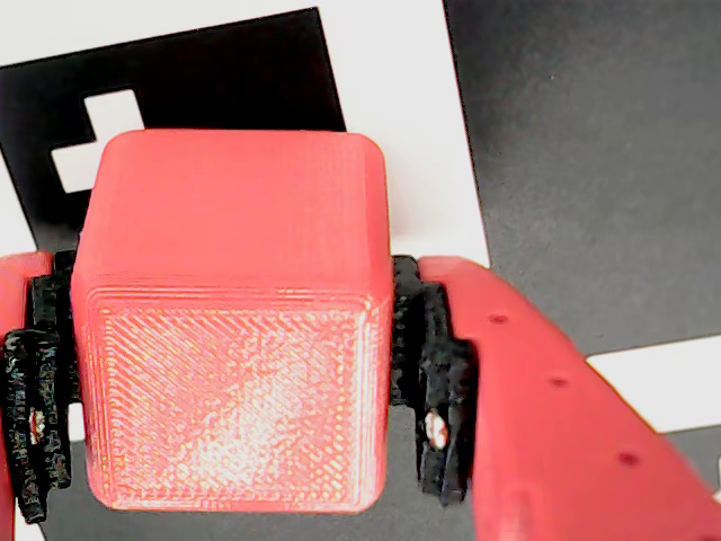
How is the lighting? Bright, with some glare
Checking: how far is the red cube at 230,338 from pixel 611,19? Answer in centimetres. around 9.3 cm
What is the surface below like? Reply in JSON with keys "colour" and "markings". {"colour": "dark grey", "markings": "black and white patterns"}
At what distance from the camera does the red cube at 230,338 appear? Answer in centimetres. around 9.8 cm
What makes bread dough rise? Yeast
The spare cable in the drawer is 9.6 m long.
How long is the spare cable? 9.6 m
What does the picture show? A robot gripper with red fingers and black pads holds a red block above a dark surface with black and white markings.
